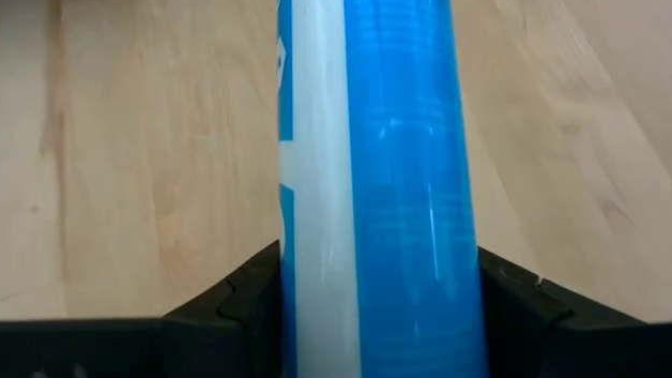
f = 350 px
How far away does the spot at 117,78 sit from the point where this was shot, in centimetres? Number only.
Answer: 21.8
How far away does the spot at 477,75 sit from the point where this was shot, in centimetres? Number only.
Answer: 22.1
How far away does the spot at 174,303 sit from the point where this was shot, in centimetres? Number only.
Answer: 17.3
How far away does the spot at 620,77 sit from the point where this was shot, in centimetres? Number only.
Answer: 22.2
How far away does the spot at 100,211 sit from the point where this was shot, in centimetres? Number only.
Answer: 18.8
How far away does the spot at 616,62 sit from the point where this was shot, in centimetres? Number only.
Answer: 22.6
